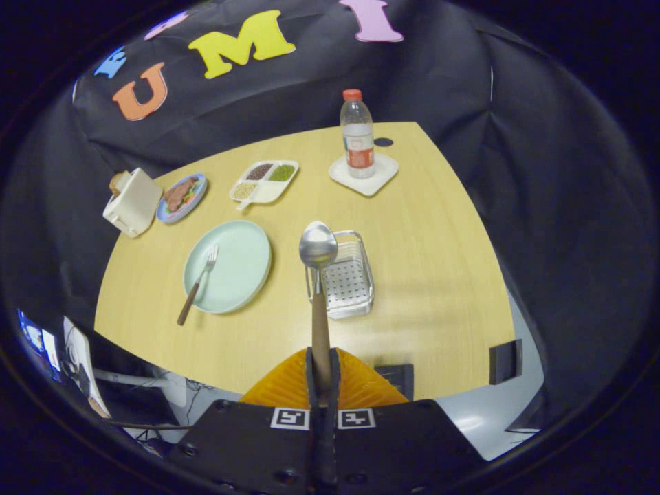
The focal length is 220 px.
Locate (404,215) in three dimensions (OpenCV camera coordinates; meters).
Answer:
(0.144, -0.071, 0.408)

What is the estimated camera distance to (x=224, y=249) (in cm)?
43.2

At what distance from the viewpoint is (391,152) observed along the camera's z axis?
529 mm

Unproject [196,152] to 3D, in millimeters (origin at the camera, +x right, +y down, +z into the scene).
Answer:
(-606, -502, 784)

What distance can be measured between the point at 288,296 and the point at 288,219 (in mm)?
187

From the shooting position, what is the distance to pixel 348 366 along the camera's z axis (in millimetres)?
106

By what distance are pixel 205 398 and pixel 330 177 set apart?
1695mm

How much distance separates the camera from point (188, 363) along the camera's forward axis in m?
0.301

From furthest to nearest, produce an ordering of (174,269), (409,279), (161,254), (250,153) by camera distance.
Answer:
(250,153) > (161,254) > (174,269) > (409,279)

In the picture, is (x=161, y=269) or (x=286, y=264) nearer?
(x=286, y=264)

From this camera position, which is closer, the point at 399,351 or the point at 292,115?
the point at 399,351

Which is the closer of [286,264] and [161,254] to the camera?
[286,264]

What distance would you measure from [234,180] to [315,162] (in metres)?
0.243

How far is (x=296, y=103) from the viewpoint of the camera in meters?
0.664

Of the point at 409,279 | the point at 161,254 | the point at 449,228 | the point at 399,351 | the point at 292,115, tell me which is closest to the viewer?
the point at 399,351

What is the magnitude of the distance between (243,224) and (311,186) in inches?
7.24

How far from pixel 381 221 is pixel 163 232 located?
61.5cm

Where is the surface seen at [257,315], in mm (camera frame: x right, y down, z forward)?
(-124, 133, 349)

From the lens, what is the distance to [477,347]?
0.826 ft

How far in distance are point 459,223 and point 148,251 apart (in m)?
0.805

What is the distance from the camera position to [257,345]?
316mm

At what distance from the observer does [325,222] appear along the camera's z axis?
43.2 cm

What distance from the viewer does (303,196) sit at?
48.3cm
